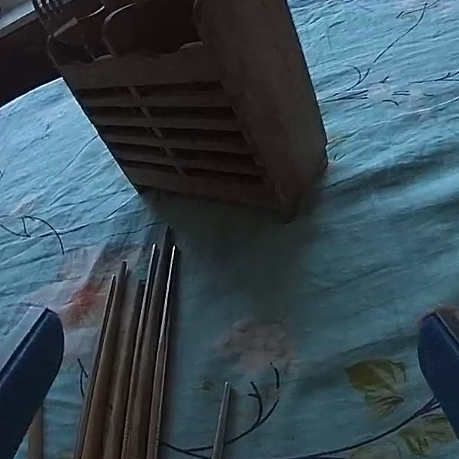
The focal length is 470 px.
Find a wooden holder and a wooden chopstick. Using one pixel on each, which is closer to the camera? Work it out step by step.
Wooden holder: at (200, 102), depth ~ 23.8 cm
Wooden chopstick: at (226, 401), depth ~ 19.4 cm
Comparison: 19.4 < 23.8
Answer: wooden chopstick
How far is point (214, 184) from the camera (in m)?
0.289
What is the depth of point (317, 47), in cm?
43.4
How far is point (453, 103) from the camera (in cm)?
29.4
